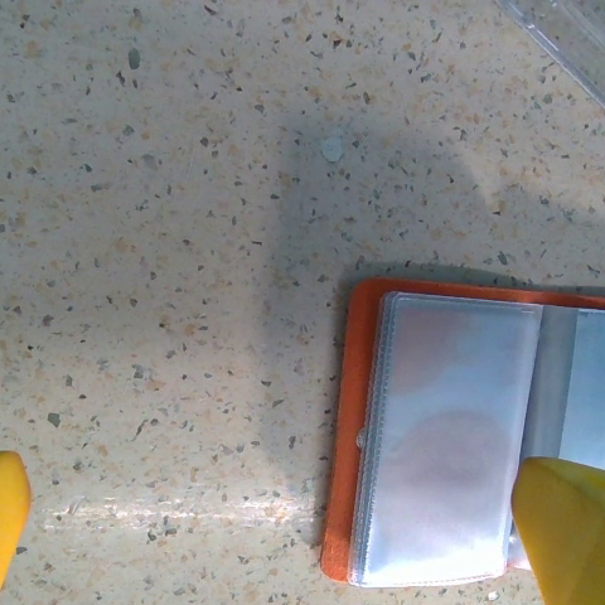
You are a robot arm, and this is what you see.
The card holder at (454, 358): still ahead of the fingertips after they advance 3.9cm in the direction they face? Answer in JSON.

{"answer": true}

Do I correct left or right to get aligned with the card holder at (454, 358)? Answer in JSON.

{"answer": "right"}

